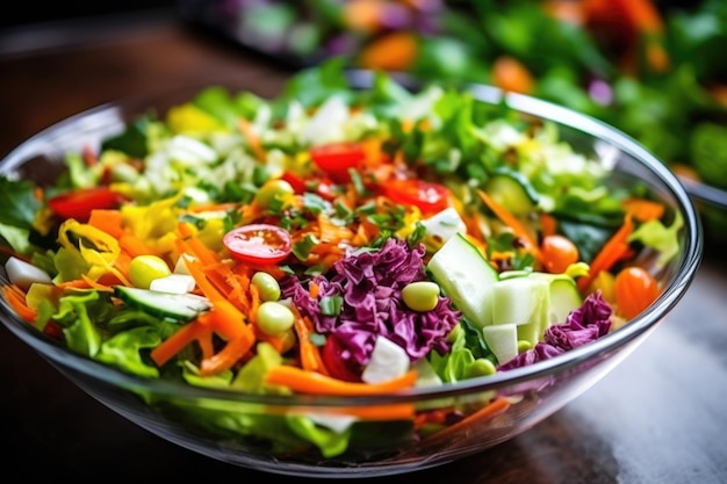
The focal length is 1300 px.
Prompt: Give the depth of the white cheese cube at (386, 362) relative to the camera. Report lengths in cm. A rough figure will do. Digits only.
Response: 48

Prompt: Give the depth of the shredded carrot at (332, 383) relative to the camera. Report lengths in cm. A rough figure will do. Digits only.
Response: 47

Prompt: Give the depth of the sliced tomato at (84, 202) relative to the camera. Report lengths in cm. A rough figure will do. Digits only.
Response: 62

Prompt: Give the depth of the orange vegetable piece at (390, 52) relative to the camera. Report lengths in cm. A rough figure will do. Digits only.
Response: 95

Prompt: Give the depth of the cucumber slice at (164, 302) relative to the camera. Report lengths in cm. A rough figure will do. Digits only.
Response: 50

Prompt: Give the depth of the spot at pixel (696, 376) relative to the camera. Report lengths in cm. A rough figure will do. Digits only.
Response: 61

